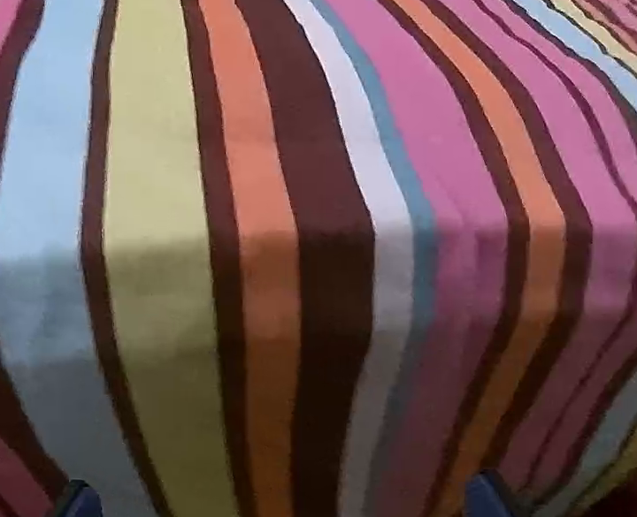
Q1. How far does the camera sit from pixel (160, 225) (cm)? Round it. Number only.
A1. 15

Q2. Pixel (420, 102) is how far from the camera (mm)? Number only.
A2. 195

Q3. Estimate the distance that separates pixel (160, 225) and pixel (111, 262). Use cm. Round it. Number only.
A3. 2

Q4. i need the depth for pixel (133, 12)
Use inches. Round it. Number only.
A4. 9

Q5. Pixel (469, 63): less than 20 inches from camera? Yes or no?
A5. Yes

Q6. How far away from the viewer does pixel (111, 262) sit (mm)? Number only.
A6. 145

